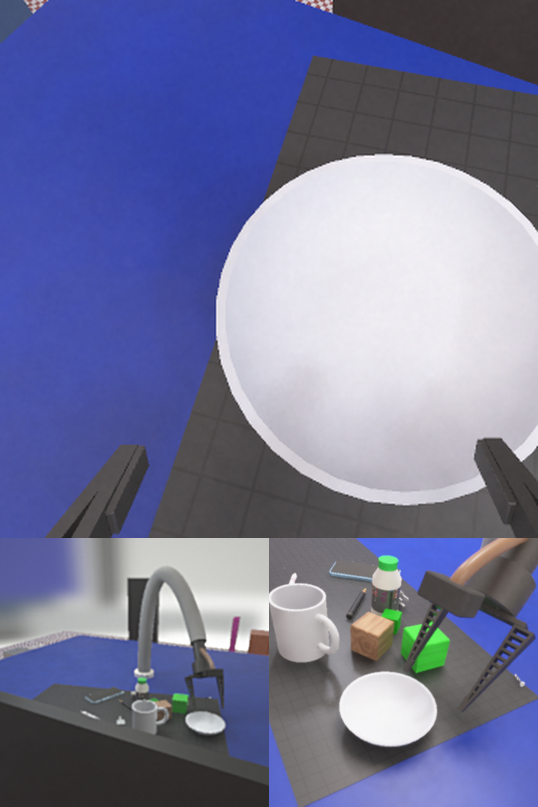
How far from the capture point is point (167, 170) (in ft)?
0.61

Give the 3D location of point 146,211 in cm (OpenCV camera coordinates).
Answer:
(-5.0, -2.4, 17.9)

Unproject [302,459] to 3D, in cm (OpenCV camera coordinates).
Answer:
(1.0, 5.2, 11.3)

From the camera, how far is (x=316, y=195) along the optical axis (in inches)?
5.88

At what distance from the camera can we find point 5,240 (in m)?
0.18

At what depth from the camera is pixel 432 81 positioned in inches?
7.29

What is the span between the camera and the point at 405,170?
144 mm

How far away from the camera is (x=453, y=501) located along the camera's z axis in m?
0.12

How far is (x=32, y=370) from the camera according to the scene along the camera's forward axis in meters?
0.16

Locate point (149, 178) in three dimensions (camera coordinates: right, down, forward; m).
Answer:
(-0.051, -0.040, 0.185)

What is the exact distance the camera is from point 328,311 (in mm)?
148

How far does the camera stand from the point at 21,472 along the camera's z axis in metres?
0.15

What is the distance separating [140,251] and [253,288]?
0.06 metres
